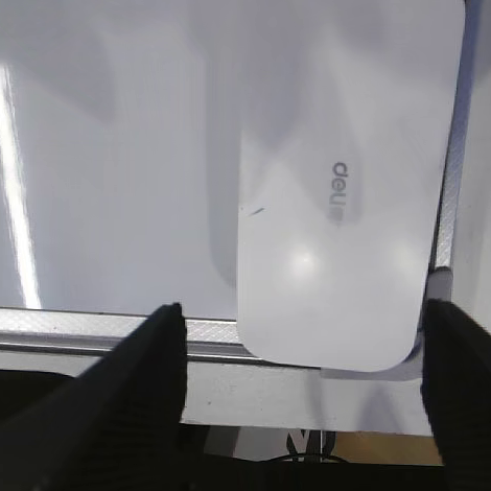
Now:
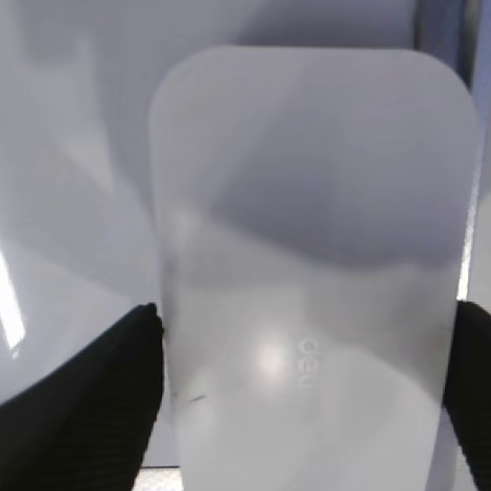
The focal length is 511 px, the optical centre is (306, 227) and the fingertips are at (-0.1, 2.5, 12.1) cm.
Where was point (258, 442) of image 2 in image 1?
[300, 241]
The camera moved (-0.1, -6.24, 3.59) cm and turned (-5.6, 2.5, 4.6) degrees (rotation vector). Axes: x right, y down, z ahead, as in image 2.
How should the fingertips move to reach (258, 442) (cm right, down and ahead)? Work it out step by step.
In image 1: (300, 241)
Lens distortion: small
Without the rotation = (300, 241) rotated by (5.6, -2.5, -4.6) degrees = (277, 192)
Disparity in y = 192 - 442 = -250 px
Pixels from centre = 192 - 227 = -35 px
Depth = (focal length · move down - pixels from centre · move ahead) / disparity = (511 · (-6.24) - (-35) · 3.59) / (-250) = (-3188.64 - (-125.65)) / (-250) = -3062.99 / (-250) = 12.3 cm
Right of the camera = (x - centre x) · depth / focal length = (258 - 306) · 12.3 / 511 = -1.2 cm
Down from the camera = (y - centre y) · depth / focal length = (442 - 227) · 12.3 / 511 = 5.2 cm
From the fingertips = (right, down, depth) - fingertips = (-1.2, 5.2, 12.3) - (-0.1, 2.5, 12.1) = (-1.1, 2.7, 0.2) cm
Between the fingers? no
